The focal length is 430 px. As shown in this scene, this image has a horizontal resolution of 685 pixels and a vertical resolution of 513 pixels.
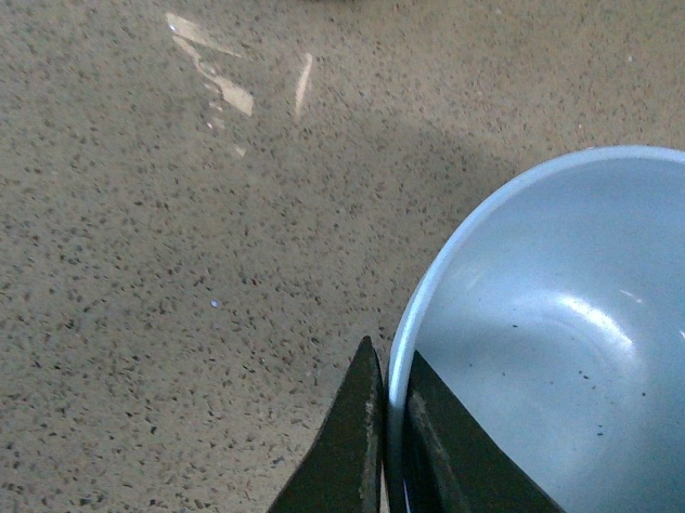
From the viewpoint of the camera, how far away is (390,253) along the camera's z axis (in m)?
0.201

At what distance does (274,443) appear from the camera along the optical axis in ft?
0.548

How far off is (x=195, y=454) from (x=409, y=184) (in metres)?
0.152

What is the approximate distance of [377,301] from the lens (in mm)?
193

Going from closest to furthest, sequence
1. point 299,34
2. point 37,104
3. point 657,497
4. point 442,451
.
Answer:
point 442,451, point 657,497, point 37,104, point 299,34

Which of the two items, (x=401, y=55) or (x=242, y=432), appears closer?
(x=242, y=432)

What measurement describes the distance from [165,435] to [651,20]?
14.90 inches

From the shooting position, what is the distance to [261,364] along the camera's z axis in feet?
0.577

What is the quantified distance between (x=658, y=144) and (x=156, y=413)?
0.299m

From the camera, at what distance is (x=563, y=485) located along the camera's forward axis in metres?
0.127

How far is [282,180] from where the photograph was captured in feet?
0.675

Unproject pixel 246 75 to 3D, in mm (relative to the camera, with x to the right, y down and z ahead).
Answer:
(-49, -93, 223)

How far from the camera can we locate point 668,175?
101 millimetres

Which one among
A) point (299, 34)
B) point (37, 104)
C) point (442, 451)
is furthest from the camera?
point (299, 34)

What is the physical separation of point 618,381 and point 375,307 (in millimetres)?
93

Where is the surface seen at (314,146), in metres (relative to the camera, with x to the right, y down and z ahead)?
(-0.014, -0.054, 0.215)

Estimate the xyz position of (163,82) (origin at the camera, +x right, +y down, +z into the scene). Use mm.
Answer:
(-89, -86, 213)

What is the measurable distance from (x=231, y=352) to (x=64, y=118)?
134 millimetres

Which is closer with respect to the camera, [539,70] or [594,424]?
[594,424]

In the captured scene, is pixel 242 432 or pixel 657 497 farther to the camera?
pixel 242 432

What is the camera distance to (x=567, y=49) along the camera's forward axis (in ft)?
0.879

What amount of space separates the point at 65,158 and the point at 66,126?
0.056 ft

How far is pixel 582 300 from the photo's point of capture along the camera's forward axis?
5.27 inches
